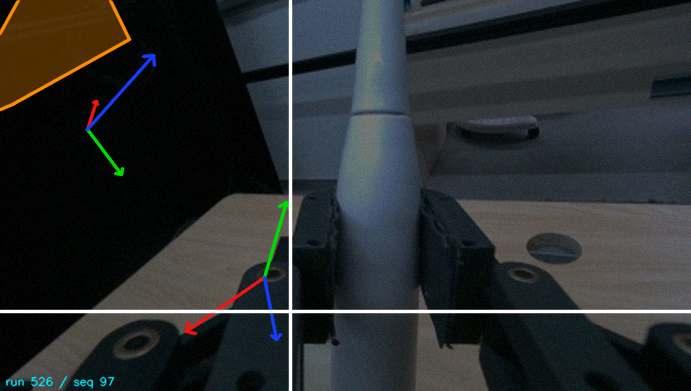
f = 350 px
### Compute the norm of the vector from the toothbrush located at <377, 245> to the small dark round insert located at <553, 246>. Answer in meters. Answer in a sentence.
The straight-line distance between the toothbrush located at <377, 245> and the small dark round insert located at <553, 246> is 0.347 m.

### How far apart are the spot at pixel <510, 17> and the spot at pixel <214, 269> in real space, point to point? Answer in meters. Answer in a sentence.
The spot at pixel <510, 17> and the spot at pixel <214, 269> are 0.881 m apart.

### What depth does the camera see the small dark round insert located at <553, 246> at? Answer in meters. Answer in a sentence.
The estimated depth of the small dark round insert located at <553, 246> from the camera is 0.366 m.

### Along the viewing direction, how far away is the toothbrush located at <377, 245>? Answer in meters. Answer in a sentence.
The toothbrush located at <377, 245> has a depth from the camera of 0.092 m.

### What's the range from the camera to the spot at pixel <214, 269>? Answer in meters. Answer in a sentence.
The range from the camera to the spot at pixel <214, 269> is 0.484 m.

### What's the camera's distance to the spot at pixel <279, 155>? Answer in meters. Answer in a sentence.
Looking through the camera, the spot at pixel <279, 155> is about 1.746 m away.

